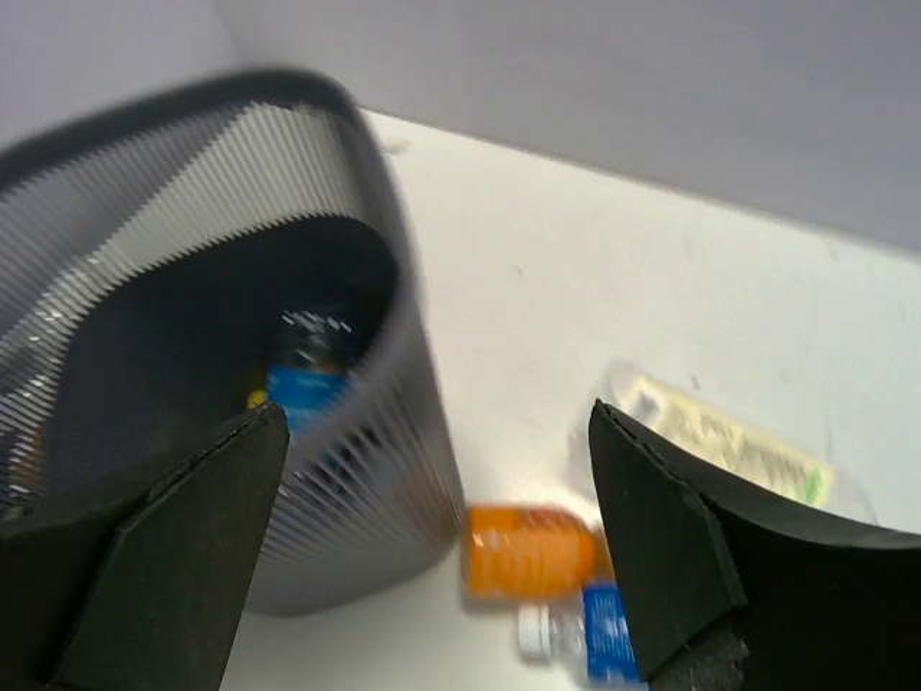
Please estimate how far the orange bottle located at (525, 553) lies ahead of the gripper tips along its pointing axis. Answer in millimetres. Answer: 53 millimetres ahead.
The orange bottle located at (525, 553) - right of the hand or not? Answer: yes
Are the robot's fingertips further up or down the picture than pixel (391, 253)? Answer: The robot's fingertips are further down in the picture.
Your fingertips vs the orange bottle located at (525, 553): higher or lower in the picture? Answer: The fingertips are higher in the picture.
